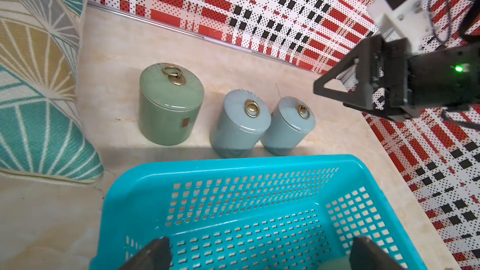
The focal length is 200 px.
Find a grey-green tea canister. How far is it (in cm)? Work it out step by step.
Pixel: (171, 89)
Edge pixels: (169, 145), (172, 64)
Apparent span = sqrt((172 - 169)^2 + (145 - 64)^2) = 81 px
True span: about 11.1 cm
Depth = focal length * true span / apparent span = 200 * 11.1 / 81 = 27.4 cm
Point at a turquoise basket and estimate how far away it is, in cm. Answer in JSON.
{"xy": [253, 218], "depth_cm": 30.4}
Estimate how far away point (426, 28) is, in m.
0.22
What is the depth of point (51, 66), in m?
0.17
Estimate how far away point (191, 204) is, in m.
0.22
